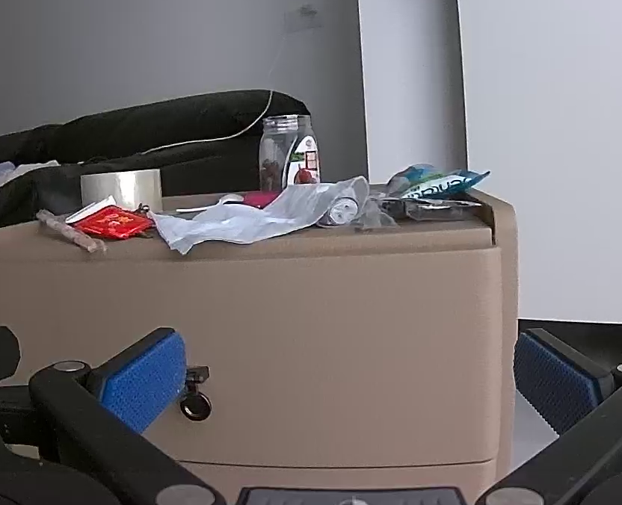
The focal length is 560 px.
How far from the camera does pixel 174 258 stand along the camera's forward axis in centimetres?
36.2

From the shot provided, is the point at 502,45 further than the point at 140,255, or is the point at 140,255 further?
the point at 502,45

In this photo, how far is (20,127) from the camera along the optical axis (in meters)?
2.812

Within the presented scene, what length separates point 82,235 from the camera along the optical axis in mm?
402

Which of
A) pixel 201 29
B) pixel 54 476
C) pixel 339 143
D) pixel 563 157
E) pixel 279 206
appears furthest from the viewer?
pixel 201 29

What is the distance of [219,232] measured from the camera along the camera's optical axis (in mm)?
370

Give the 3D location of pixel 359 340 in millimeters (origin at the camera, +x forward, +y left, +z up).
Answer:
(347, -30, -55)

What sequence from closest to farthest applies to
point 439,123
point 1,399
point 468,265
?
point 1,399, point 468,265, point 439,123

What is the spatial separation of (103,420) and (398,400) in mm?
295

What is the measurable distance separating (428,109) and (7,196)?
92.5 centimetres

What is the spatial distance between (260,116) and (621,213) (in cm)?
103.3

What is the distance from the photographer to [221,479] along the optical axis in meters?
0.379

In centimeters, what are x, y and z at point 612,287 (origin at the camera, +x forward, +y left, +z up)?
(95.4, -57.2, -7.7)

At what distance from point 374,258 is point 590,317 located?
0.832 m

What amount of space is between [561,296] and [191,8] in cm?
174.2

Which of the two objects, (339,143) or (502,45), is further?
(339,143)

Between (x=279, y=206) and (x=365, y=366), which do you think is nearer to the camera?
(x=365, y=366)

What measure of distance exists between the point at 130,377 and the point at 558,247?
1030 millimetres

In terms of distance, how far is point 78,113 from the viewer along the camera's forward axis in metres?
2.489

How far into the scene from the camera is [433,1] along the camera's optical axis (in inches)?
44.18

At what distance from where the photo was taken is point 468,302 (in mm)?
334

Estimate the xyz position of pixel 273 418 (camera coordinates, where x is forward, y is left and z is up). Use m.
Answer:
(0.364, 0.026, -0.112)

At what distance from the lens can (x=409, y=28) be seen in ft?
3.813
